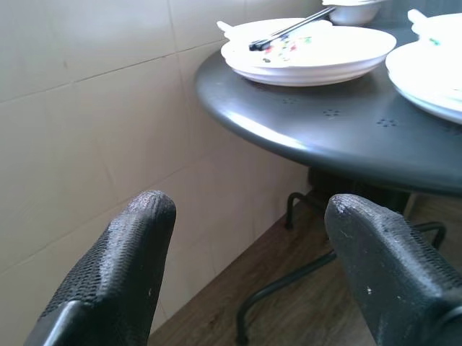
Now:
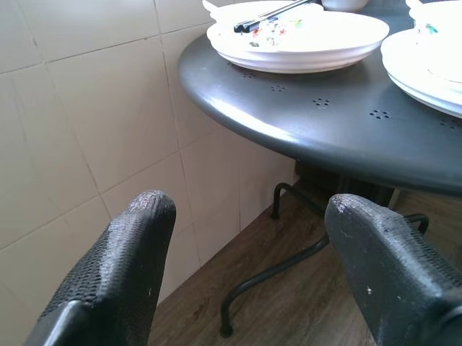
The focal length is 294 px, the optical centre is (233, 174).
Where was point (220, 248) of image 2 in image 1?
[234, 258]
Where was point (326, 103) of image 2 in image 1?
[336, 113]
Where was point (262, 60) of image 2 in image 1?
[274, 74]
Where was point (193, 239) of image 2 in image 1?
[208, 249]
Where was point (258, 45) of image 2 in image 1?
[270, 61]
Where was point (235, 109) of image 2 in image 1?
[250, 120]
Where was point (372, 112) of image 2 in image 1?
[379, 121]
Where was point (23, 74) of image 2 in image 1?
[54, 93]
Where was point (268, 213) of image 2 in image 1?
[282, 223]
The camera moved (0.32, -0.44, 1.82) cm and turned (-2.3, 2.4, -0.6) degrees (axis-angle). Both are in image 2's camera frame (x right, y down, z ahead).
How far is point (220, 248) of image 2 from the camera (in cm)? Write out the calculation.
In image 1: (234, 258)
Lens distortion: small
Corrected for the turn = (234, 258) rotated by (2.3, -2.4, 0.6) degrees = (221, 245)
Disparity in y = 245 - 248 = -3 px, too small to triangulate
Estimated depth ~ 96.1 cm
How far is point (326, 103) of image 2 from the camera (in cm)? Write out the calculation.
In image 1: (336, 113)
Lens distortion: small
Corrected for the turn = (336, 113) rotated by (2.3, -2.4, 0.6) degrees = (324, 103)
Disparity in x = 324 - 326 = -2 px, too small to triangulate
Estimated depth ~ 27.2 cm
